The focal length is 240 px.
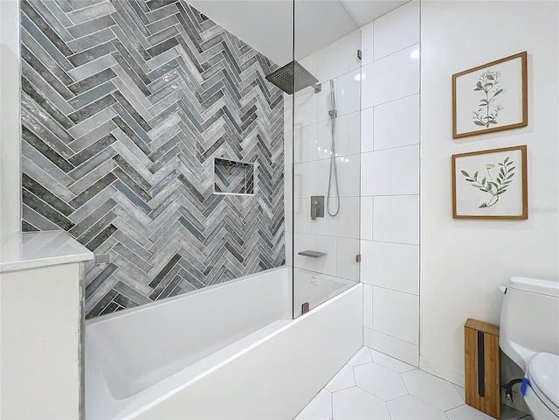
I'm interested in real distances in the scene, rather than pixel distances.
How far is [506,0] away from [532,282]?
5.29 ft

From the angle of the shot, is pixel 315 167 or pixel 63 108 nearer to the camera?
pixel 63 108

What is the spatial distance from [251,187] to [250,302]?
1.04 meters

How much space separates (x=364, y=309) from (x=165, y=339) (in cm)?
155

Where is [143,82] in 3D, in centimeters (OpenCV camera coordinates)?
(-88, -83, 155)

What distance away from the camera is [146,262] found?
157 centimetres

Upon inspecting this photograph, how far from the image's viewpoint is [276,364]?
1213 millimetres

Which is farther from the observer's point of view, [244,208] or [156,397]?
[244,208]

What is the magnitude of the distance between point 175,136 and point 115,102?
377 mm

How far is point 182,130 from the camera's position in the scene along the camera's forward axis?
5.71ft

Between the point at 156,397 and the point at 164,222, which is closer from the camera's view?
the point at 156,397

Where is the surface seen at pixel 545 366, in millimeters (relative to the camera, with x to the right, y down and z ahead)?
(1171, 686, 1049)

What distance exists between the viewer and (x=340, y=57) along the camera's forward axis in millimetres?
1920

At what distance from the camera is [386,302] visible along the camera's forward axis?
1.92 metres

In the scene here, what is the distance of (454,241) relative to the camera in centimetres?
160

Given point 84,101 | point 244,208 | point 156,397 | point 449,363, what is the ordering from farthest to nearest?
point 244,208
point 449,363
point 84,101
point 156,397

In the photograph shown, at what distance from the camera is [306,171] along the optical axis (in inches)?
70.0

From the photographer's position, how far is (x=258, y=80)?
7.56ft

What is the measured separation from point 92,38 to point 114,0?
11.8 inches

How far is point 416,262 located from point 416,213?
0.37 meters

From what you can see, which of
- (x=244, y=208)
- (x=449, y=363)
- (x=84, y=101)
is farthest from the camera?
(x=244, y=208)

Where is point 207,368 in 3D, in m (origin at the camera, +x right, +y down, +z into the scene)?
(-0.29, 0.64, 0.96)

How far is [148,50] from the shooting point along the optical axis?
157cm
